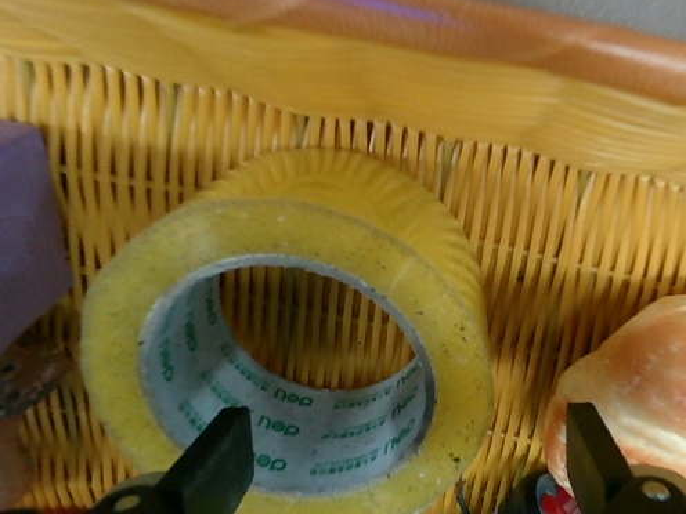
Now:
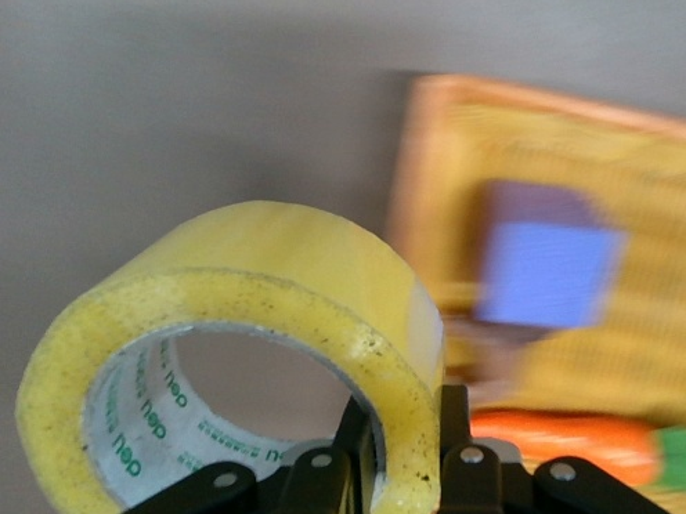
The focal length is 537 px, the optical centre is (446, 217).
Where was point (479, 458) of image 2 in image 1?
on the gripper
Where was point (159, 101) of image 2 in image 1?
out of view
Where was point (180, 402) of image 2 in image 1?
moved
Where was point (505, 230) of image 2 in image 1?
out of view
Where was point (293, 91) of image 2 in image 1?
out of view
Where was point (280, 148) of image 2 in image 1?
out of view
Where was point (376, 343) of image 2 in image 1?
moved
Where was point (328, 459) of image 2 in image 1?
on the gripper
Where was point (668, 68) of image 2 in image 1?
out of view
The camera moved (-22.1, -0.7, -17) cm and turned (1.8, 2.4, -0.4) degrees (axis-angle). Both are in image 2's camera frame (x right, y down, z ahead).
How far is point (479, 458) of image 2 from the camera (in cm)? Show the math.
In image 1: it moves with the camera, so can't triangulate
Estimated depth: about 11.6 cm
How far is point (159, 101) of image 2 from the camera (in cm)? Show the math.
In image 1: out of view, so can't triangulate
Estimated depth: about 31.7 cm
